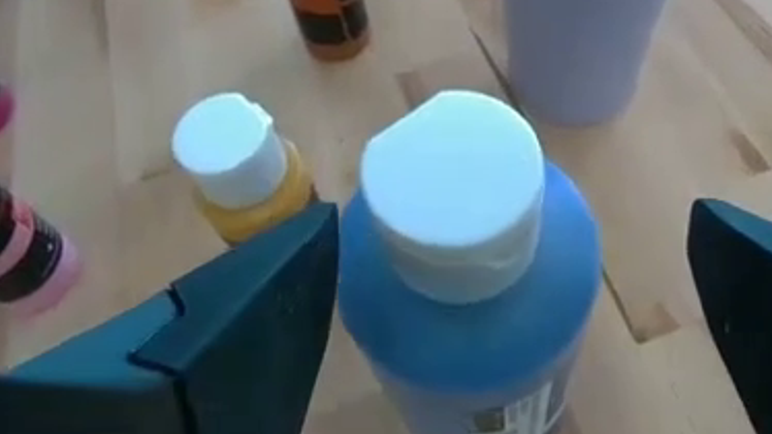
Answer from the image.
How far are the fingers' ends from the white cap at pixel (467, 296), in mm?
18 millimetres in a straight line.
